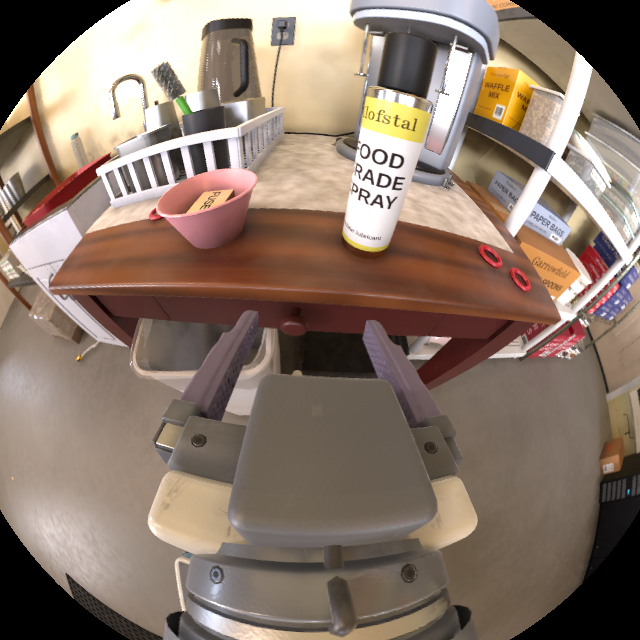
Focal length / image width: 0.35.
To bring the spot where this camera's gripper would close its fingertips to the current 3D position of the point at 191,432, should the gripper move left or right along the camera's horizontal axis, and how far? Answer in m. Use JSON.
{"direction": "left", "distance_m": 0.031}

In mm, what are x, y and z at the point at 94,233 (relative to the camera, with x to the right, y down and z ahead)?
(-410, -157, 237)

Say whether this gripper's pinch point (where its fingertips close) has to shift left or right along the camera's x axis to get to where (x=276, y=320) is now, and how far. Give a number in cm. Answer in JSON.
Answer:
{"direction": "left", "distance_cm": 5.0}

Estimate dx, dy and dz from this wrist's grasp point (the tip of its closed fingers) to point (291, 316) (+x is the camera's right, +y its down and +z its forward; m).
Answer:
(-0.025, -0.008, 0.075)

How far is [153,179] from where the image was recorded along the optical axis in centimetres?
25.7

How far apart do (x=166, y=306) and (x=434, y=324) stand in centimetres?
37.6

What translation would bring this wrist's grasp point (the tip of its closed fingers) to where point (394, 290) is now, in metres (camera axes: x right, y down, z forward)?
(0.075, -0.031, 0.030)

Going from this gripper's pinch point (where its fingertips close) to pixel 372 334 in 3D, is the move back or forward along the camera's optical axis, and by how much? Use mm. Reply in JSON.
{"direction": "back", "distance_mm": 18}

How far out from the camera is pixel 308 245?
0.222m

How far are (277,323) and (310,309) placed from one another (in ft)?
0.184

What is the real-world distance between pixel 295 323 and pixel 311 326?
2.33 inches

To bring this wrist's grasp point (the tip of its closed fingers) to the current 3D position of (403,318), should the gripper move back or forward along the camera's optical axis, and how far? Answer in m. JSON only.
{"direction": "forward", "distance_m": 0.107}

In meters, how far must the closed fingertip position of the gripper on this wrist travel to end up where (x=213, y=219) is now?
0.130

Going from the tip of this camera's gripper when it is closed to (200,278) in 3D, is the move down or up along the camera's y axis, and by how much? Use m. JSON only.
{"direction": "up", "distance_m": 0.044}

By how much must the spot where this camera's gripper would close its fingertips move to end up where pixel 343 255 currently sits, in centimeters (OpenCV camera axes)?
(3.0, -6.9, 4.9)

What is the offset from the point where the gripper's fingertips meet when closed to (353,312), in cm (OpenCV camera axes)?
(4.6, -1.3, 9.9)

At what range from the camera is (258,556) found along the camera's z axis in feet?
0.072

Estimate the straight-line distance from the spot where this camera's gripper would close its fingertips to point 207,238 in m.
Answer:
0.139

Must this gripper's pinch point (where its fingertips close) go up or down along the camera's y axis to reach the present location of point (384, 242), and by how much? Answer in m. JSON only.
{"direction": "up", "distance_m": 0.079}

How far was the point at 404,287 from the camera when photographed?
0.662 feet
